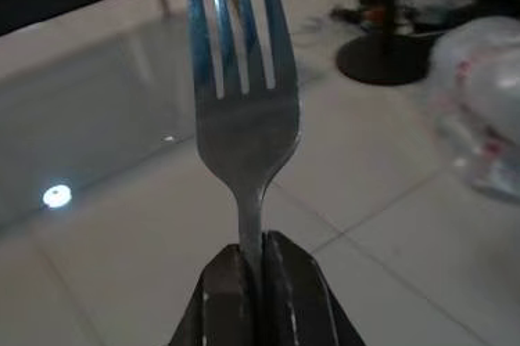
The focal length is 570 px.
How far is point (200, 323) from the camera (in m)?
0.08
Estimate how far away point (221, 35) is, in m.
0.13
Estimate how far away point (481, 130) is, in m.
1.23
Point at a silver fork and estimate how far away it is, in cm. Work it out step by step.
Pixel: (247, 129)
Endpoints: (196, 111), (298, 104)
Apparent span = √((298 - 196)² + (111 - 104)²) = 102 px
True span ≈ 2.3 cm
Distance from the camera = focal length · true span / apparent span = 570 · 2.3 / 102 = 12.9 cm
